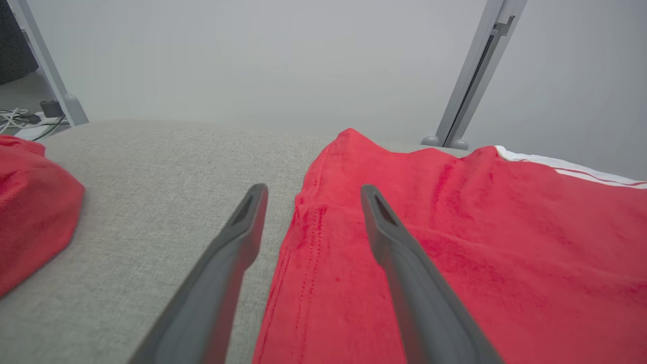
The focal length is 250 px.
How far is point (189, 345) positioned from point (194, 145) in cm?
25.9

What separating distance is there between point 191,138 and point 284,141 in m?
0.108

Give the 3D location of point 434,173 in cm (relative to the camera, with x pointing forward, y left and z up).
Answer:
(23.5, -10.7, 0.0)

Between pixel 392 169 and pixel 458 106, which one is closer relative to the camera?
pixel 392 169

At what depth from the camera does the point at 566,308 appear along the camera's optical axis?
129mm

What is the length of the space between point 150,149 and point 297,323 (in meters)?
0.243

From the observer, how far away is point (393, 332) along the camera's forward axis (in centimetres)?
12.0

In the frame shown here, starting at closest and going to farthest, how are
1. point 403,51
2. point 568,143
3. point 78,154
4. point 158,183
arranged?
point 158,183 < point 78,154 < point 403,51 < point 568,143

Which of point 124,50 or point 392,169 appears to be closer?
point 392,169

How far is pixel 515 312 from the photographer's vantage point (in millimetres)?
128

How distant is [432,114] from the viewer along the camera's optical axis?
57.2cm

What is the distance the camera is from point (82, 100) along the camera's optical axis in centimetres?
67.0

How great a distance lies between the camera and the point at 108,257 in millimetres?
151

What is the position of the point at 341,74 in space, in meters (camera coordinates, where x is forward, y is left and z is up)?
(0.540, -0.042, 0.219)

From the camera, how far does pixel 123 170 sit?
0.226 metres

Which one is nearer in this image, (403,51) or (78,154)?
(78,154)

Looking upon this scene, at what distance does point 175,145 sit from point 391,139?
1.609 feet

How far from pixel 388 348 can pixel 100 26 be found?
80.2 cm

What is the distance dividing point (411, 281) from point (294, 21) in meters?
0.544

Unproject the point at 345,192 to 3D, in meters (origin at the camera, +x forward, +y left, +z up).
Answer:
(0.205, -0.020, -0.015)

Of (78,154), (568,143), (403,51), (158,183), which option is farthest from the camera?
(568,143)

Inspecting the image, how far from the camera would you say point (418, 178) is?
0.232 metres

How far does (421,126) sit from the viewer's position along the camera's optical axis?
59.3 cm
